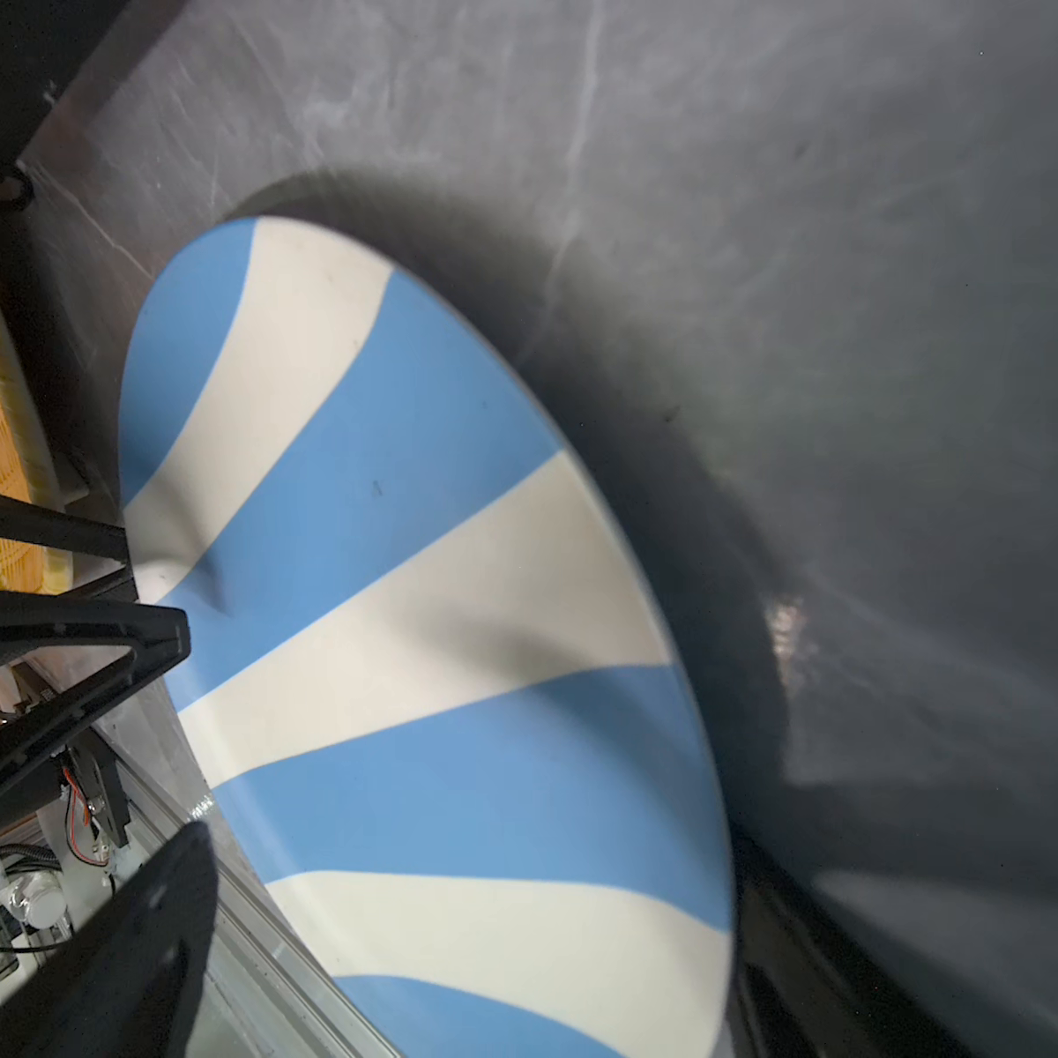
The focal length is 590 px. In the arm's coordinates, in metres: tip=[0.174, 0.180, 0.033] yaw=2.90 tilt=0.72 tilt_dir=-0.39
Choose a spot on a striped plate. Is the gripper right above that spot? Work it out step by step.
Striped plate: at (432, 696)
Going straight down, the gripper lands at: (536, 778)
Gap right in the image ~ -0.027 m
Gap up in the image ~ 0.003 m
Image right, in the arm's axes = (cos(yaw), sin(yaw)) = (cos(2.90), sin(2.90)) = (-0.971, 0.239)
Image up, in the arm's axes = (-sin(yaw), cos(yaw)) = (-0.239, -0.971)
Move = gap right * image right + gap up * image up = -0.027 * (-0.971, 0.239) + 0.003 * (-0.239, -0.971) = (0.026, -0.009) m
Goal = tip + move = (0.174, 0.180) + (0.026, -0.009) = (0.200, 0.171) m
Length of the move = sqrt(0.026**2 + (-0.009)**2) = 0.028 m
Lined up (within 0.02 m)? 0.028 >= 0.02, so no
